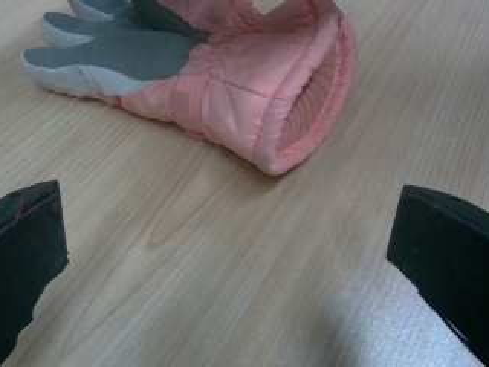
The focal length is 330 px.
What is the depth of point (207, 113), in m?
0.153
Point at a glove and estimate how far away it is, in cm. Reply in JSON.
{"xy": [210, 64], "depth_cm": 15.8}
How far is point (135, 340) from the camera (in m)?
0.120
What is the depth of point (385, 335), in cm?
11.0
